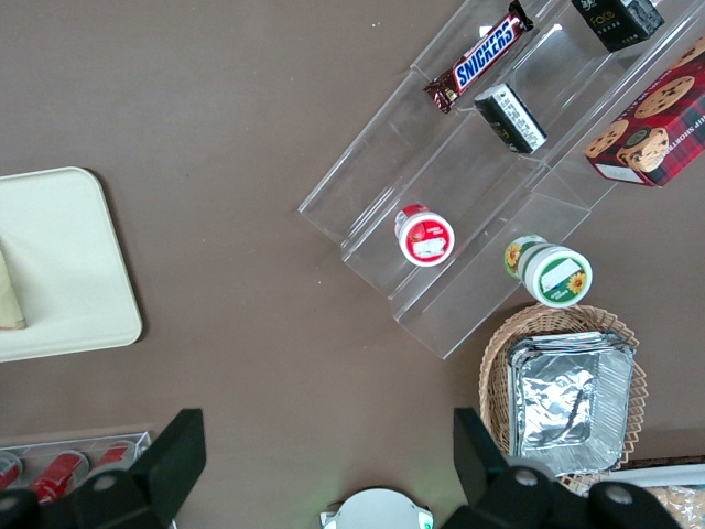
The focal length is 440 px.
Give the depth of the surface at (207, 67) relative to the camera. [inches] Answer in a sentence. By my estimate, the surface at (207, 67) is 20.8 inches from the camera.
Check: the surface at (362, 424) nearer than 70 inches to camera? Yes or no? Yes
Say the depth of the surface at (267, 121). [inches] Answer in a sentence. Along the camera's viewing axis, the surface at (267, 121) is 21.6 inches out.
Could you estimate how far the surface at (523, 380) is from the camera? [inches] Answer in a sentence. From the viewpoint of this photo, the surface at (523, 380) is 22.9 inches away.
